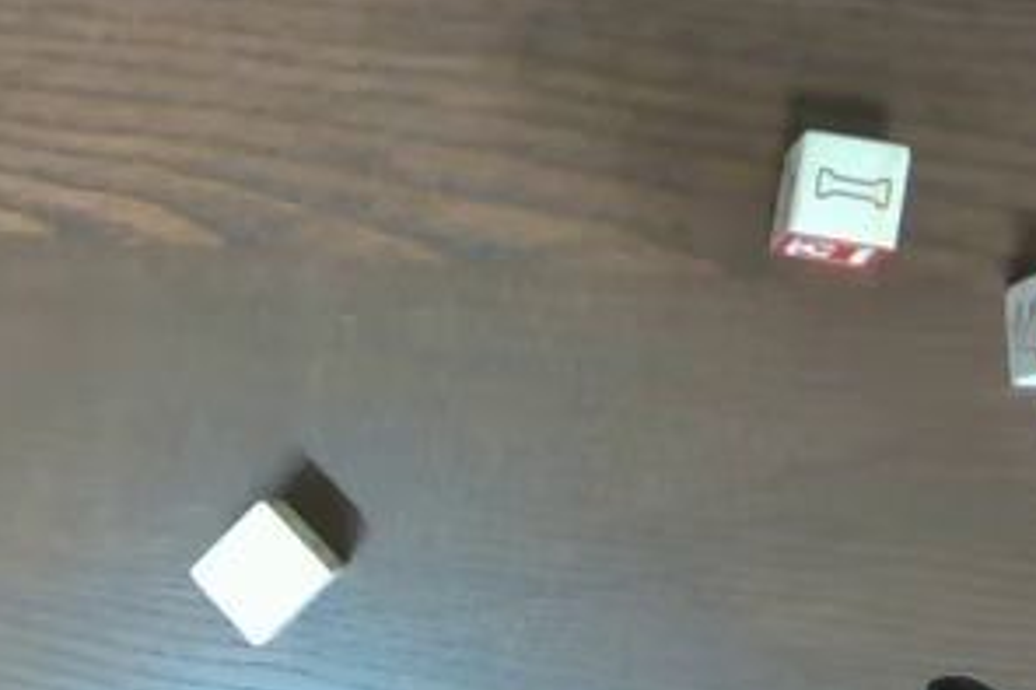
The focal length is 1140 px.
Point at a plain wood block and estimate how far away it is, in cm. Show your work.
Location: (267, 569)
Edge pixels: (223, 611), (307, 527)
Span in the image = √((307 − 223)² + (611 − 527)²) = 119 px
Actual span ≈ 3.4 cm
Depth = focal length × actual span ÷ span in the image = 1140 × 3.4 ÷ 119 = 32.6 cm
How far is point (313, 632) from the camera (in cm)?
35.3
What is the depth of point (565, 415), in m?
0.351
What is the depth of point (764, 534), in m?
0.337
